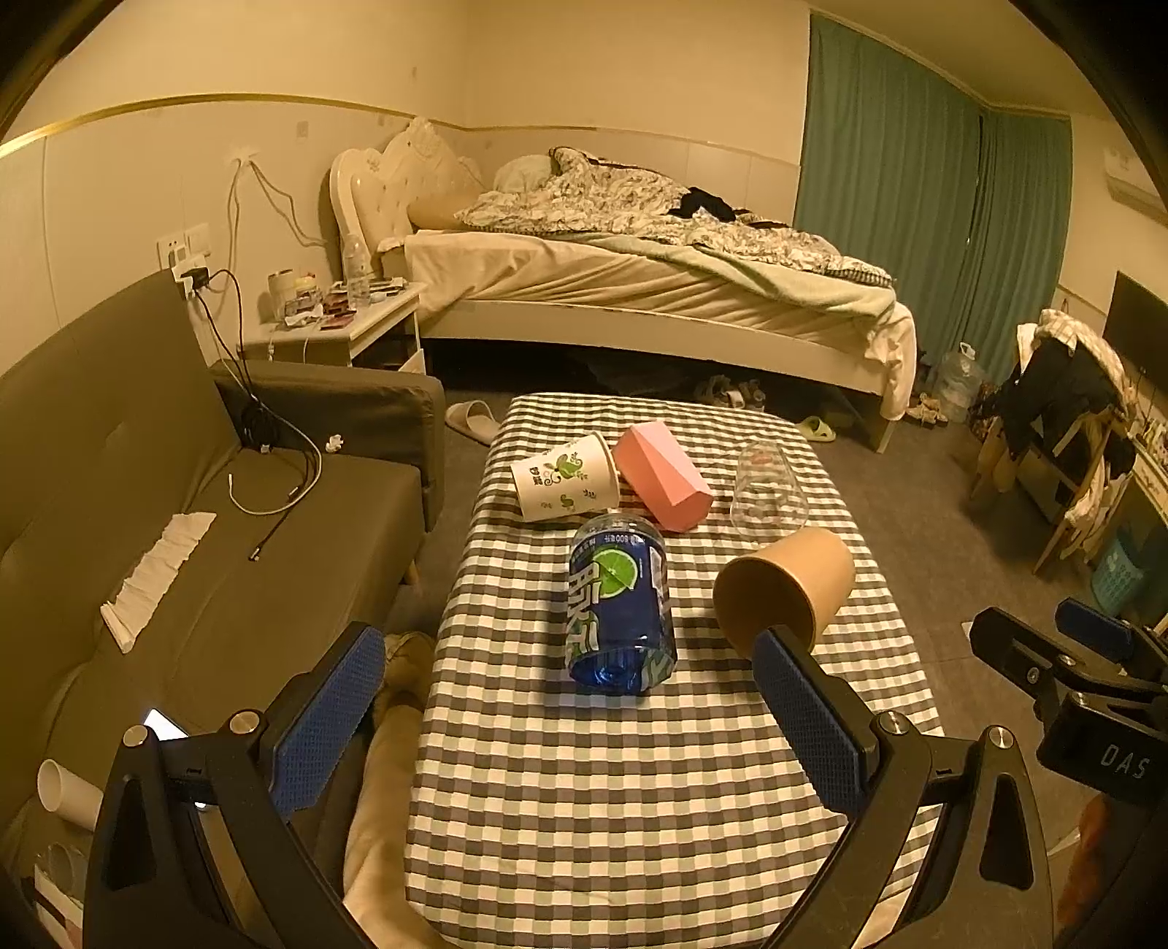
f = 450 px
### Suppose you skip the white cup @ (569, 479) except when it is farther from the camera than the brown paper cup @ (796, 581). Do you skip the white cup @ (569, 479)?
No

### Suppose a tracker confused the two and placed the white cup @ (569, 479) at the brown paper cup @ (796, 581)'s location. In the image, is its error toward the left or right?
Right

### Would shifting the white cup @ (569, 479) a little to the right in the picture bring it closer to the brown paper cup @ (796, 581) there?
Yes

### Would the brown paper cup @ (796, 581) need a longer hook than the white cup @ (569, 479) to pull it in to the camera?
No

